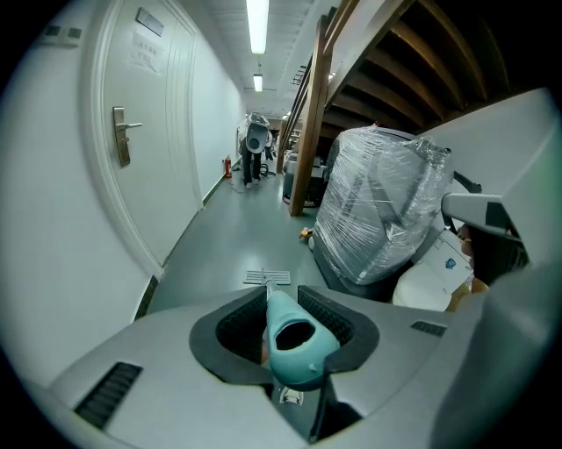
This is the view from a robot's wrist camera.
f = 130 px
The distance between the lens and the point at <376, 278> is 0.8 meters.
Along the camera's viewing axis, the point at <199, 124> is 1.5 meters out.
Of the point at <395, 172> and the point at <266, 172>, the one with the larger depth is the point at <266, 172>.
From where the picture was taken, the point at <387, 181> is about 0.6 meters away.
From the point at <266, 172> to the point at <376, 278> it is 3.5 meters.
Ranking the point at <320, 250> and the point at <229, 114> by depth, the farther comes out as the point at <229, 114>.
Straight-line distance, the point at <320, 250> to the point at <199, 124>: 2.3 meters.
